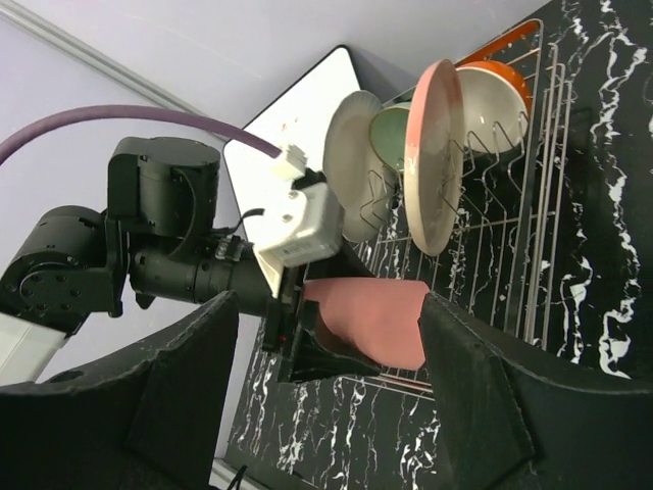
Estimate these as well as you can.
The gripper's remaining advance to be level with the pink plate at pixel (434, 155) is 24.6 centimeters.
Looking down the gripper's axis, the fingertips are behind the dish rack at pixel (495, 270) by 20.1 centimeters.
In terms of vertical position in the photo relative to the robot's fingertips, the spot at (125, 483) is further down.
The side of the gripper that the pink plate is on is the right.
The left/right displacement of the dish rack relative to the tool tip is 19.6 centimeters to the right.
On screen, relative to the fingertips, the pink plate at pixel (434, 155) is higher.
